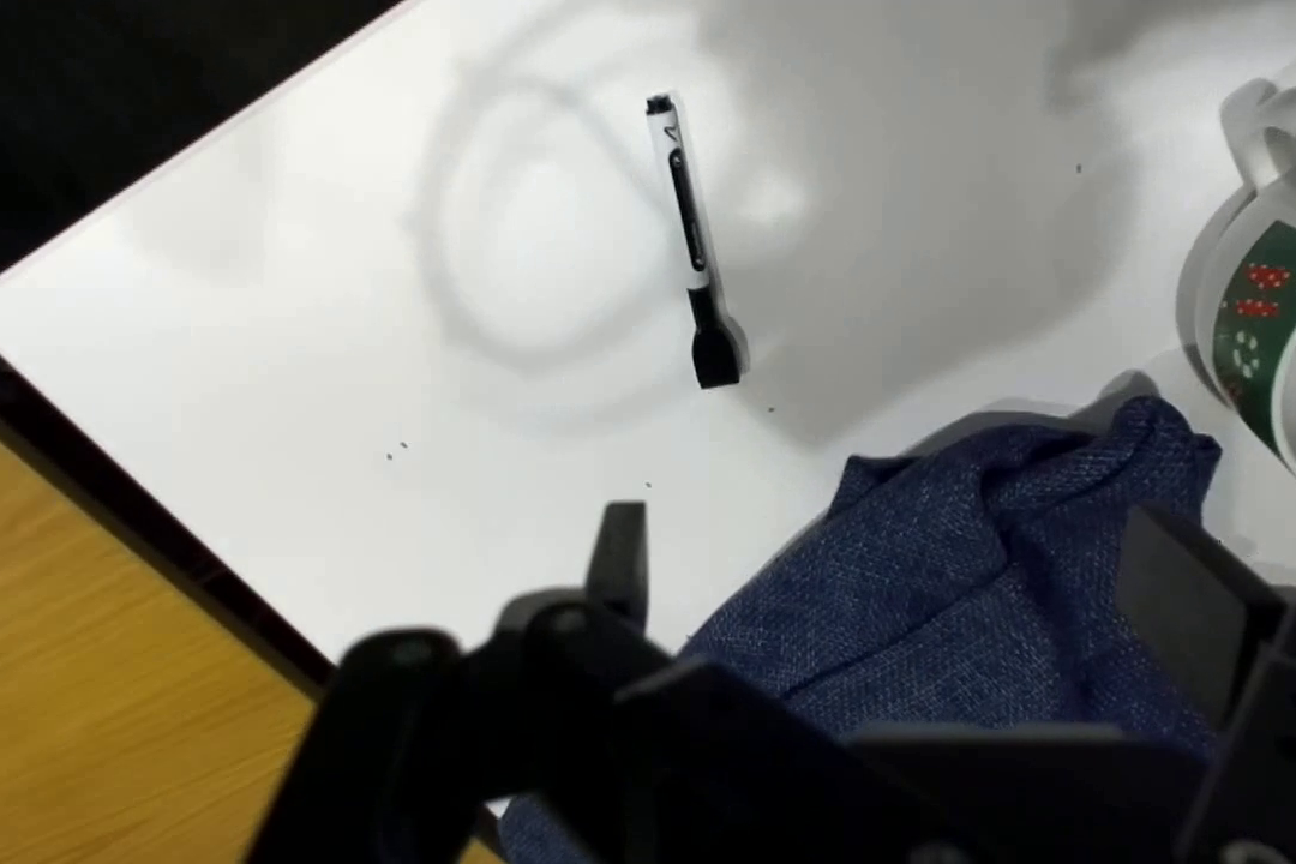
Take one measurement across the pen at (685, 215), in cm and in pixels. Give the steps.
Real size ~ 12.2 cm
Edge pixels: (660, 95), (722, 385)
Apparent size = sqrt((722 - 660)**2 + (385 - 95)**2) = 297 px
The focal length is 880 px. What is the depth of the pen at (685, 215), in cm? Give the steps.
Distance from the camera = focal length * real size / apparent size = 880 * 12.2 / 297 = 36.1 cm
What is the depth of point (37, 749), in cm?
50.2
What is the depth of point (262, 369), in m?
0.383
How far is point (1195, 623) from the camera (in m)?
0.134
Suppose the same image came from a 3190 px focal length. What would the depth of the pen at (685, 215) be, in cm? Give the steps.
Distance from the camera = focal length * real size / apparent size = 3190 * 12.2 / 297 = 131.0 cm
